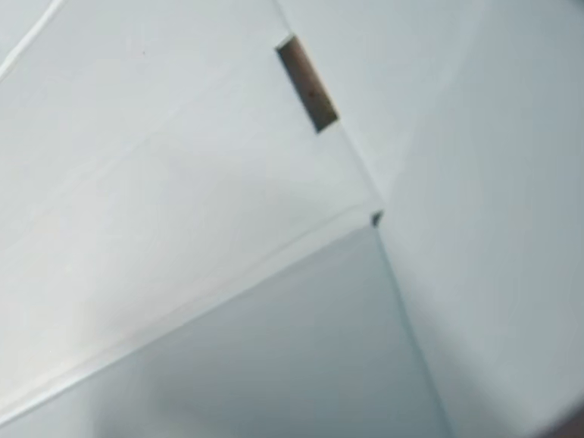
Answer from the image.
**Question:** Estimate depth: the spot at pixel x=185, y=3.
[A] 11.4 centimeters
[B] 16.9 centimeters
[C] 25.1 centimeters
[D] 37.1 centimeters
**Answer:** [A] 11.4 centimeters

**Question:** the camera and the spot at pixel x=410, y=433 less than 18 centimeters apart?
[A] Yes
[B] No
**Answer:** [A] Yes

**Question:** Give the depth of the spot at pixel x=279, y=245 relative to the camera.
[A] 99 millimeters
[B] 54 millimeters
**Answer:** [A] 99 millimeters

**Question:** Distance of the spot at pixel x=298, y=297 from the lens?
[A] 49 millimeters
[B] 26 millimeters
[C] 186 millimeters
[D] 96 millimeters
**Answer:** [D] 96 millimeters

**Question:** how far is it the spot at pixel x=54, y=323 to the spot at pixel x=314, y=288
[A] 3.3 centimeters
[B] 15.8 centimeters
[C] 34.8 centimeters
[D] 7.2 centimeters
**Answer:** [D] 7.2 centimeters

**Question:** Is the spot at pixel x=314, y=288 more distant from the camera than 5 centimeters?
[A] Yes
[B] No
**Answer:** [A] Yes

